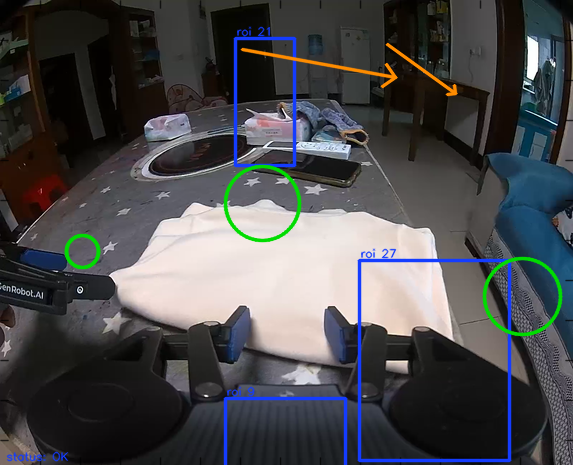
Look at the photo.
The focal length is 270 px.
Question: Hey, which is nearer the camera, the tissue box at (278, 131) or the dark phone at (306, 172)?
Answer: dark phone

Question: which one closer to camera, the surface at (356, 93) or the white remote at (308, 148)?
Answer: white remote at (308, 148)

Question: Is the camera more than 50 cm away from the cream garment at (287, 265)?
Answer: No

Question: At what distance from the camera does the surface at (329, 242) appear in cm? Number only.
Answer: 23.4

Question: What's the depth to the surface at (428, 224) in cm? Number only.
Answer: 135.4

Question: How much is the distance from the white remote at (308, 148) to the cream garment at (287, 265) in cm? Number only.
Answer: 28.3

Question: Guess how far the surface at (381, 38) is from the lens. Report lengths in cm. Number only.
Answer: 329.1

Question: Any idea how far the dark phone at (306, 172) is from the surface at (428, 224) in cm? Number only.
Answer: 125.5

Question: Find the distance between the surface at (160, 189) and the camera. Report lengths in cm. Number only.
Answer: 39.2

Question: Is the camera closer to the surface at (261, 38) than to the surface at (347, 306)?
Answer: No

